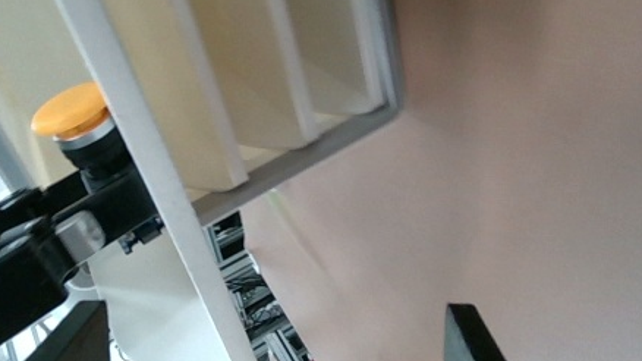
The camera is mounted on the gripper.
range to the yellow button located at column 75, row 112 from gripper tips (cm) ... 16
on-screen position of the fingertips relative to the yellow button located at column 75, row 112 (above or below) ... below
